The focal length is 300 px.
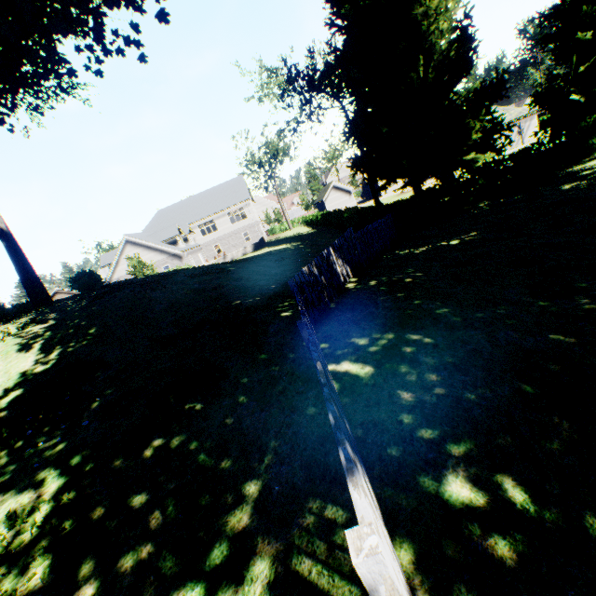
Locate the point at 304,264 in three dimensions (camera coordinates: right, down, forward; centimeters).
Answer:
(43, -209, 1836)

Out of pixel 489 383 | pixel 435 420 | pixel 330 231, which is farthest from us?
pixel 330 231

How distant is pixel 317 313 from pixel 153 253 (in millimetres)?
36795

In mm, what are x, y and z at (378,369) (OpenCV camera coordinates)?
(1175, 1039, 4348)

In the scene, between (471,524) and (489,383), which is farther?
(489,383)

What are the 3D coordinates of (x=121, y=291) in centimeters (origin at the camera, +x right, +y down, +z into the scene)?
(-727, -29, 1227)

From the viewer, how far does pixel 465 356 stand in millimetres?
4156

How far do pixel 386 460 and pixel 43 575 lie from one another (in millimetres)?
3463

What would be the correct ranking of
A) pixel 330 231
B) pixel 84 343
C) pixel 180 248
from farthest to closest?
pixel 180 248 > pixel 330 231 > pixel 84 343

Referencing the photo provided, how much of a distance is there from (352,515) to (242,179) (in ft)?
172

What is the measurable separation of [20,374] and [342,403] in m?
9.13

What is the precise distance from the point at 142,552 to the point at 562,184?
18.9 m

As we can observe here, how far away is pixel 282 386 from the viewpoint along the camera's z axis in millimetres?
4645

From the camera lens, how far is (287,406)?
417 cm

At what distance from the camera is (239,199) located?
153ft

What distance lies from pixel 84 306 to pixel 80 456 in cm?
932

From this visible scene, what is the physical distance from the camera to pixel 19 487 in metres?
4.06

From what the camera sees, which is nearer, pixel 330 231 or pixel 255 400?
pixel 255 400

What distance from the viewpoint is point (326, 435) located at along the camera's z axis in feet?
11.4

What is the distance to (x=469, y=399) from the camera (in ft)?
11.2

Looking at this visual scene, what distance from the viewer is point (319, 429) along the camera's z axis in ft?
11.8

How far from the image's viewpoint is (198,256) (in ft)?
147

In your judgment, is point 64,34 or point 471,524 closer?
point 471,524
